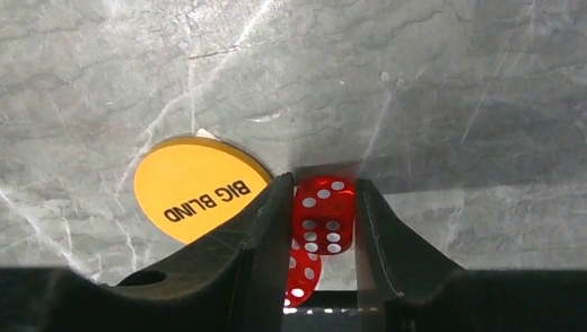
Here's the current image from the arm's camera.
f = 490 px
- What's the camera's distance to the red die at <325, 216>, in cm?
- 15.1 centimetres.
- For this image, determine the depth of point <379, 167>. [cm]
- 14.7 centimetres.
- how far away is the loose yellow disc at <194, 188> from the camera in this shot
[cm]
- 16.2 centimetres.
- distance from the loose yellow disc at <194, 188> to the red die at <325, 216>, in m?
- 0.044 metres.
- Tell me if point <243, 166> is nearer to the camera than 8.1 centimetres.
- No.
